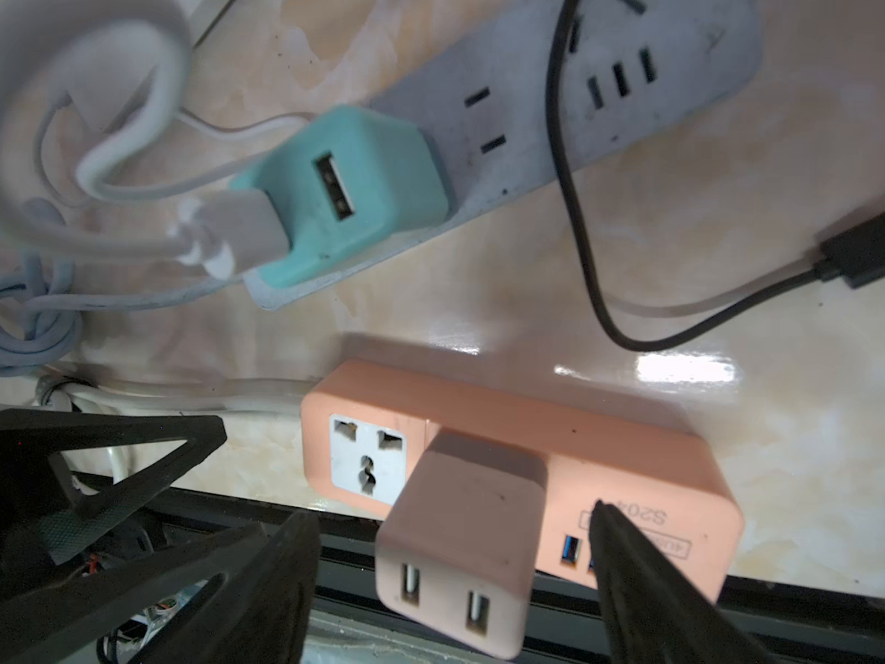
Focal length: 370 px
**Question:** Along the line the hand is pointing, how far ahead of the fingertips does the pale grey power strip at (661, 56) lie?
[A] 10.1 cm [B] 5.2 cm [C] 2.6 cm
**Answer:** [B]

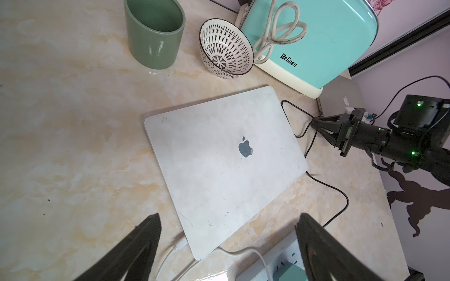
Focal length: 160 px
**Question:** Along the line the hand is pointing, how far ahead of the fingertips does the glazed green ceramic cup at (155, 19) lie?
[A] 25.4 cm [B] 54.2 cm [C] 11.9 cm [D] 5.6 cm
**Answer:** [A]

